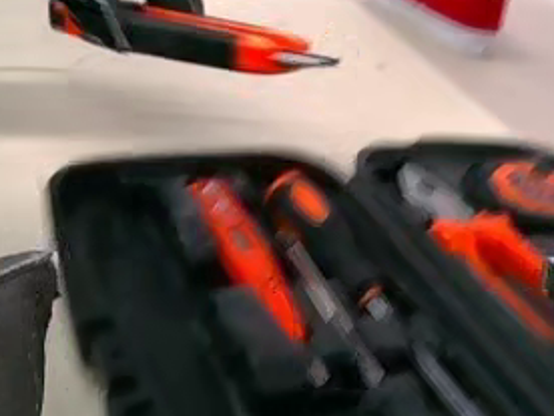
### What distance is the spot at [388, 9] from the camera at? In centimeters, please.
74.1 centimeters.

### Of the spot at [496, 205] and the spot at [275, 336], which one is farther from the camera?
The spot at [496, 205].

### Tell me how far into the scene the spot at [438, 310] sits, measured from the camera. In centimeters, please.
31.0 centimeters.

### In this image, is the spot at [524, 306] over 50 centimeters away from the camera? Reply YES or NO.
NO.

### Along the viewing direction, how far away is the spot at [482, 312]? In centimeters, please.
31.1 centimeters.

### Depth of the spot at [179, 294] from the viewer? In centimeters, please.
32.1 centimeters.

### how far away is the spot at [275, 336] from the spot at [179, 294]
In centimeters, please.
5.4 centimeters.

